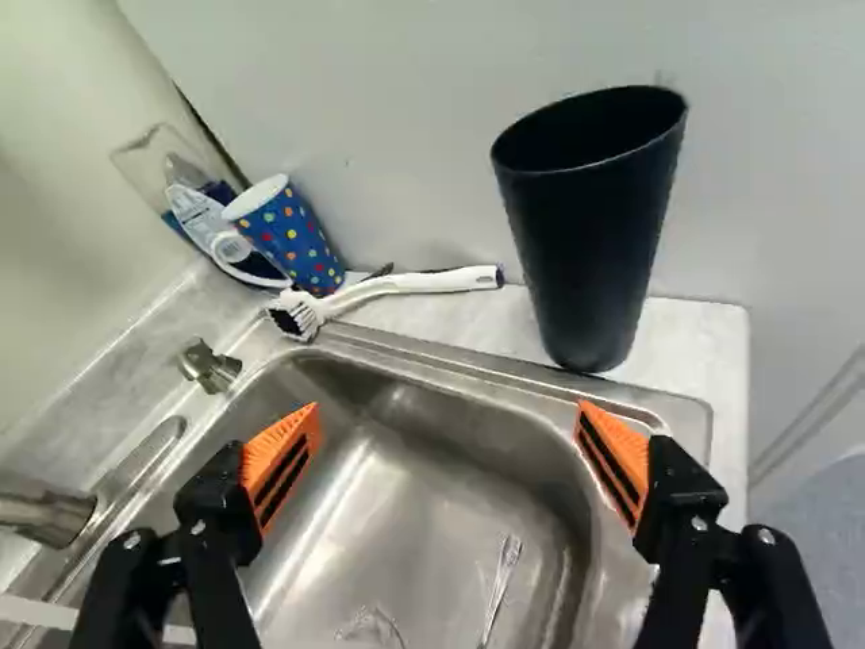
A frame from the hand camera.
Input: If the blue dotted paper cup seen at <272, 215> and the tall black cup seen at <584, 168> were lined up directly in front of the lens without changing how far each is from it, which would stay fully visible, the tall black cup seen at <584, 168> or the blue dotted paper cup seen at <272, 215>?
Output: the tall black cup
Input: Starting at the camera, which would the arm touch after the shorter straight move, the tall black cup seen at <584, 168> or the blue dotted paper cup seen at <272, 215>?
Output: the tall black cup
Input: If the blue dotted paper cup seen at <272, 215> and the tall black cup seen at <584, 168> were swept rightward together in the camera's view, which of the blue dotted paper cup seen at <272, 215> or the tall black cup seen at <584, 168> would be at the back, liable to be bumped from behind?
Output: the blue dotted paper cup
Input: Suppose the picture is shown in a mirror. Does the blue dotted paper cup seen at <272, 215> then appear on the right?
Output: yes
